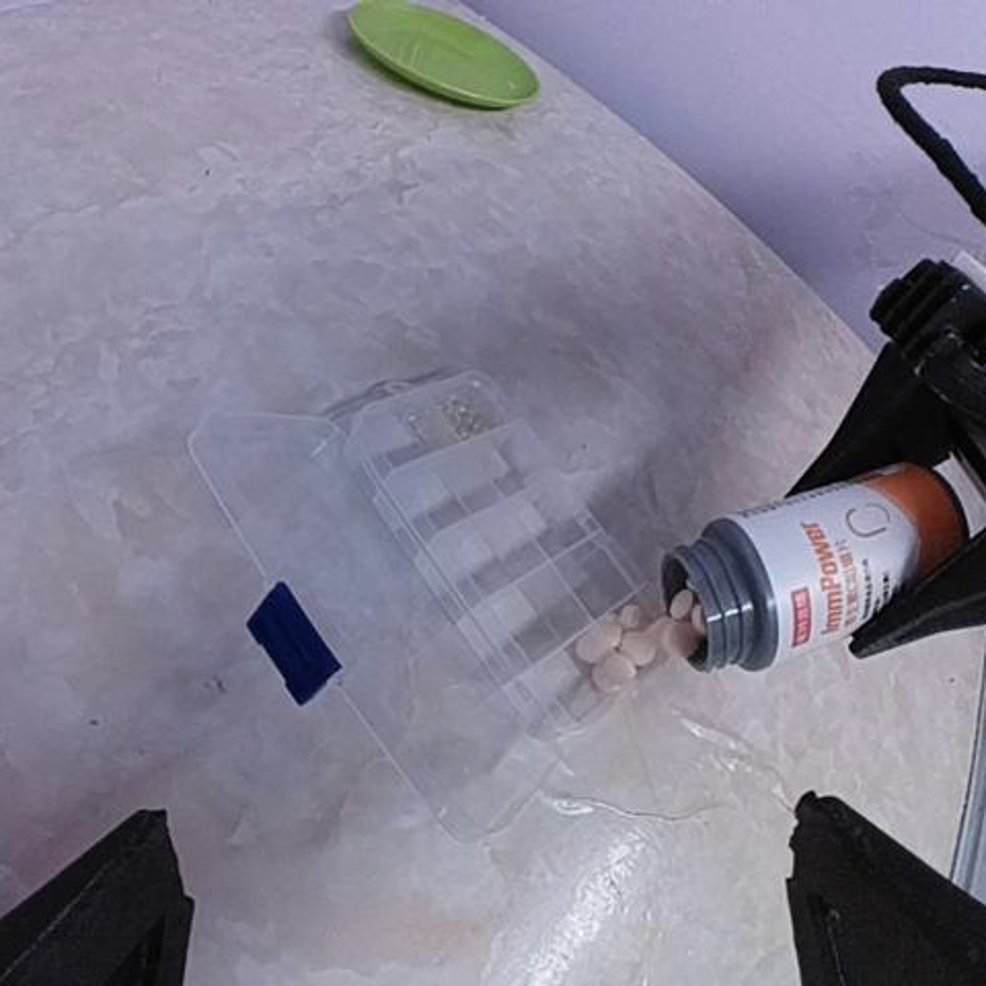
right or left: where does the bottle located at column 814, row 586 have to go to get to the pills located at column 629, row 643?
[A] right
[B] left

B

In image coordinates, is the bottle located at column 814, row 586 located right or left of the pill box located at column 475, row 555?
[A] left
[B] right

B

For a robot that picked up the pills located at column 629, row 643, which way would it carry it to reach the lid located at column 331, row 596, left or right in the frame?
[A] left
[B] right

A

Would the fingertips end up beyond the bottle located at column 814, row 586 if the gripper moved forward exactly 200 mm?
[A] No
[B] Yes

B

